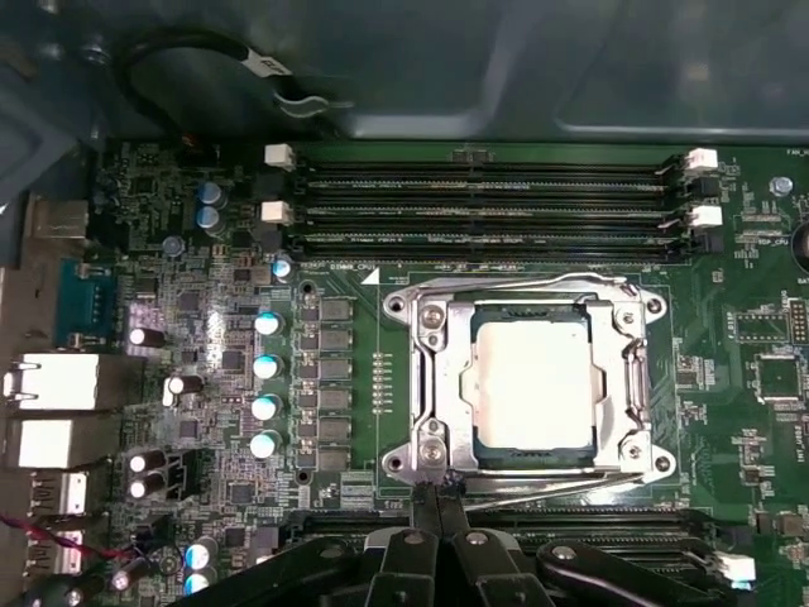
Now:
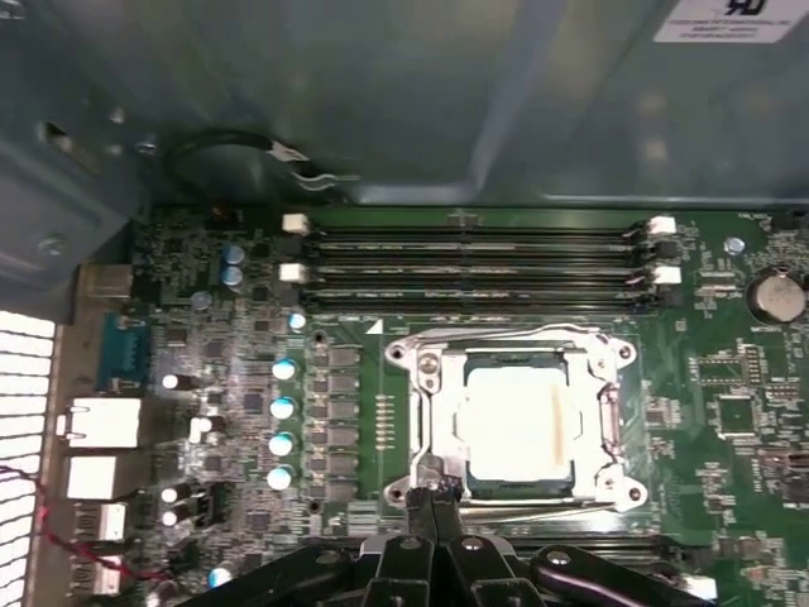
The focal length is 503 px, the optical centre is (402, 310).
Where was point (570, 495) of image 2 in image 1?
[591, 464]
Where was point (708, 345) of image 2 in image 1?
[749, 299]
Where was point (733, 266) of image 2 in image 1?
[779, 209]
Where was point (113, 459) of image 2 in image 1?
[68, 423]
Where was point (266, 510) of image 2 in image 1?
[248, 480]
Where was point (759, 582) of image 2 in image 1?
[799, 561]
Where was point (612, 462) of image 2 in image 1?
[638, 428]
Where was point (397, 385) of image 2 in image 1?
[396, 341]
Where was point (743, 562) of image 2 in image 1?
[783, 539]
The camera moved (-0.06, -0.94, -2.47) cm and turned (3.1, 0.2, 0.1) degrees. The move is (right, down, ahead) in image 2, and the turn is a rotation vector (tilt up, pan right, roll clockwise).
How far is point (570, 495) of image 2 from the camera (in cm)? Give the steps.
In image 1: (591, 464)
Lens distortion: small
Corrected for the turn = (591, 464) rotated by (-3.1, -0.2, -0.1) degrees = (593, 494)
Shift in x = 593 − 570 = 23 px
Pixels from centre = 593 − 402 = 191 px
Depth = (focal length × move right − pixels from centre × move ahead) ÷ shift = (503 × (-0.06) − 191 × (-2.47)) ÷ 23 = (-30.18 − (-471.77)) ÷ 23 = 441.59 ÷ 23 = 19.2 cm
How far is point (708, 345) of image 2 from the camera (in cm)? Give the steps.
In image 1: (749, 299)
Lens distortion: small
Corrected for the turn = (749, 299) rotated by (-3.1, -0.2, -0.1) degrees = (747, 326)
Shift in x = 747 − 708 = 39 px
Pixels from centre = 747 − 402 = 345 px
Depth = (focal length × move right − pixels from centre × move ahead) ÷ shift = (503 × (-0.06) − 345 × (-2.47)) ÷ 39 = (-30.18 − (-852.15)) ÷ 39 = 821.97 ÷ 39 = 21.1 cm
